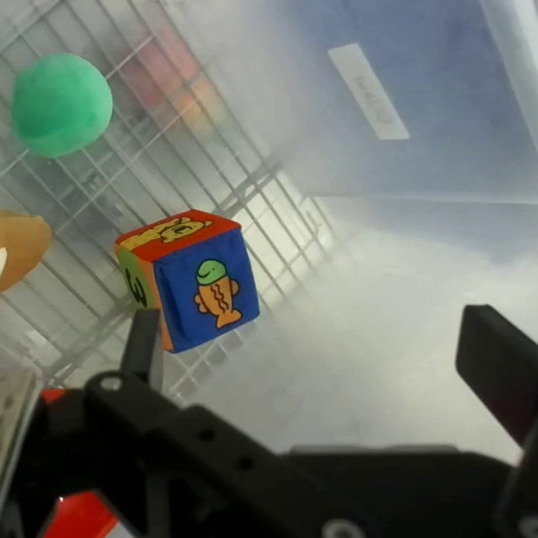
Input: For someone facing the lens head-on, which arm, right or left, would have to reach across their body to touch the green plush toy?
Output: Left.
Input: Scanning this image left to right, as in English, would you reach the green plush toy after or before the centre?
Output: Before.
